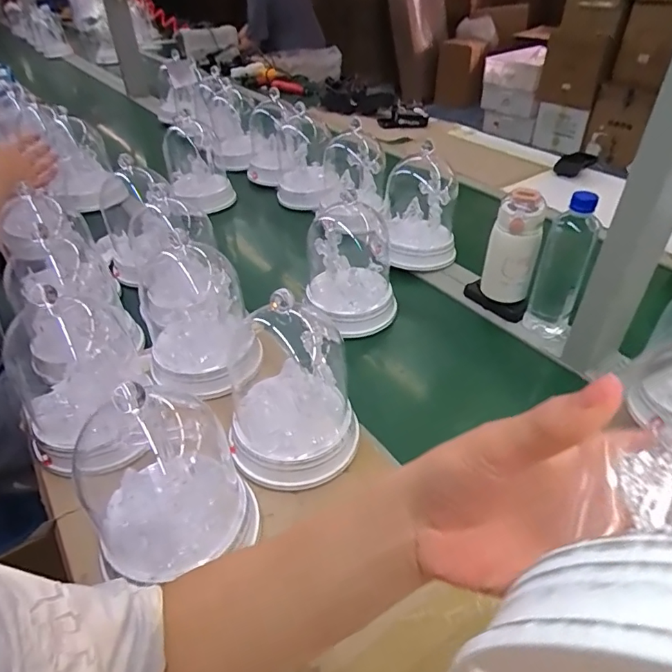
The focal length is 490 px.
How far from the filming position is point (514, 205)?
68.6 centimetres

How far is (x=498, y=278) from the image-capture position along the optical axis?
75.9 centimetres

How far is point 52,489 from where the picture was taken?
550mm

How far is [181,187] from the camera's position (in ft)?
3.718

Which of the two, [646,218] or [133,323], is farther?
[133,323]

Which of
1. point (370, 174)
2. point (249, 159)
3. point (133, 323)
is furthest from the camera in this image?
point (249, 159)

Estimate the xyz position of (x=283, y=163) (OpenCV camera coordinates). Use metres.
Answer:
(-0.131, -0.429, 1.215)

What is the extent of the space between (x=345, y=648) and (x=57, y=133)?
3.878 ft

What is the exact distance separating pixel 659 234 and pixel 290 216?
0.745 m

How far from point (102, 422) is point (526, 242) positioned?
59.3 centimetres

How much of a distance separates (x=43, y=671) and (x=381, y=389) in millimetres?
833

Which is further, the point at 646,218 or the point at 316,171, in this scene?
the point at 316,171

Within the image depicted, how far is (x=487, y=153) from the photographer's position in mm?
1632

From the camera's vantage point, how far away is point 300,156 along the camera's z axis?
1.130 metres

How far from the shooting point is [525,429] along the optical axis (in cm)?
20.2

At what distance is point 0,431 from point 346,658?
2.694 ft

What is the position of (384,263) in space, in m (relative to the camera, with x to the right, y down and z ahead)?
(0.079, -0.119, 0.796)

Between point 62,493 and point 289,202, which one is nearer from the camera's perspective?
point 62,493

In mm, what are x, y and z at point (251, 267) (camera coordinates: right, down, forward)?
(-210, -171, 1215)

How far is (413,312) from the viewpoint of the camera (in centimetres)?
93.7

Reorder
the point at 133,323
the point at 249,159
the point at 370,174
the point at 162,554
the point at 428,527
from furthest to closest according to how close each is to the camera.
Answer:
the point at 249,159, the point at 370,174, the point at 133,323, the point at 162,554, the point at 428,527

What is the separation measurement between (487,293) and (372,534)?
1.994 ft

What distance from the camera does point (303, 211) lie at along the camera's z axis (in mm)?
1105
